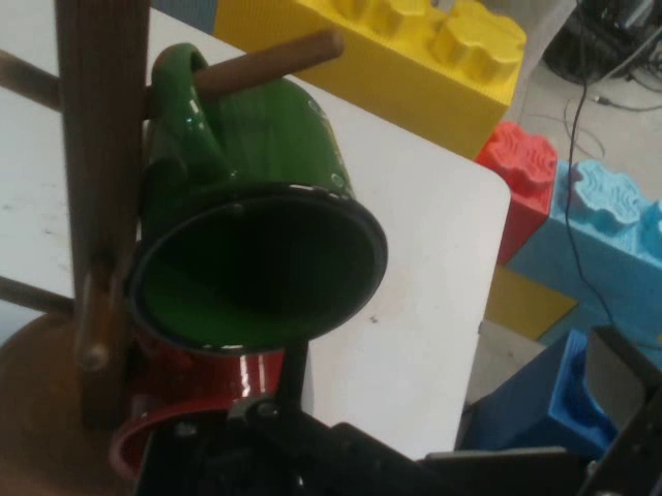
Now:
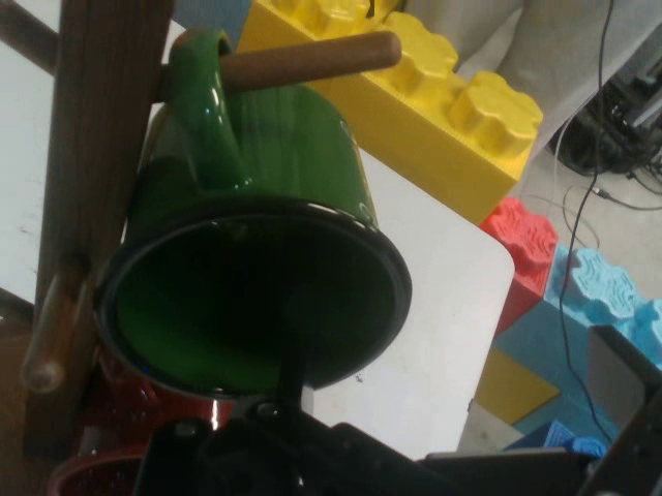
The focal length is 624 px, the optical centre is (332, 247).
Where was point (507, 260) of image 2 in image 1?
[503, 190]
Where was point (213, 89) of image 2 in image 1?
[191, 100]
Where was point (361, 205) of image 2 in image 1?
[333, 175]
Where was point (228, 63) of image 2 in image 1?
[201, 76]
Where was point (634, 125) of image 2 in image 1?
[626, 26]
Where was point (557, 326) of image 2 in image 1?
[565, 240]
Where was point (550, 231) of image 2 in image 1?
[549, 150]
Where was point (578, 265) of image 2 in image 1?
[580, 178]
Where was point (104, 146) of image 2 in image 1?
[110, 162]
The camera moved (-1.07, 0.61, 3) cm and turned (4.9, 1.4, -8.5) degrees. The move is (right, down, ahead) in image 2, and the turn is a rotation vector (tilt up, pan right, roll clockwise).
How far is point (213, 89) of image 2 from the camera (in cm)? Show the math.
Match in image 1: (191, 100)
Lens distortion: small
With the camera's turn undone = (191, 100) rotated by (-4.9, -1.4, 8.5) degrees = (197, 135)
Parallax in y = 135 − 89 = 46 px
Pixels from centre = 135 − 247 = -112 px
Depth = (focal length × move down − pixels from centre × move ahead) ÷ parallax = (624 × 0.61 − (-112) × 3) ÷ 46 = (380.64 − (-336)) ÷ 46 = 716.64 ÷ 46 = 15.6 cm
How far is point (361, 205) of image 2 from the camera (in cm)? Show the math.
Match in image 1: (333, 175)
Lens distortion: small
With the camera's turn undone = (333, 175) rotated by (-4.9, -1.4, 8.5) degrees = (324, 228)
Parallax in x = 324 − 361 = -37 px
Pixels from centre = 324 − 332 = -8 px
Depth = (focal length × move right − pixels from centre × move ahead) ÷ parallax = (624 × (-1.07) − (-8) × 3) ÷ (-37) = (-667.68 − (-24)) ÷ (-37) = -643.68 ÷ (-37) = 17.4 cm
